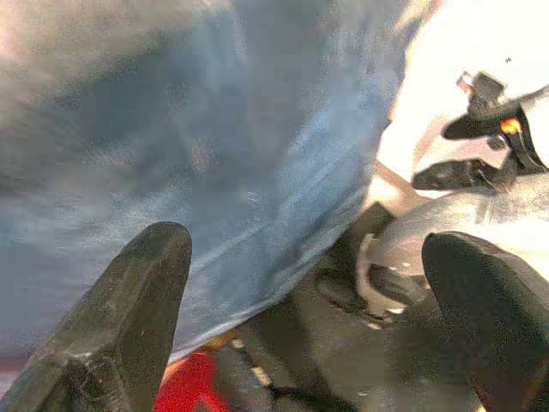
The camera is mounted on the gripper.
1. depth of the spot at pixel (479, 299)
Roughly 7.8 centimeters.
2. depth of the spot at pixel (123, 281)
Roughly 6.6 centimeters.
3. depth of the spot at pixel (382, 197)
Roughly 87.4 centimeters.
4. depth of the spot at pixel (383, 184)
Roughly 84.6 centimeters.
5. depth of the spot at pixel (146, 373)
Roughly 6.7 centimeters.
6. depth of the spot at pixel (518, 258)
Roughly 7.9 centimeters.
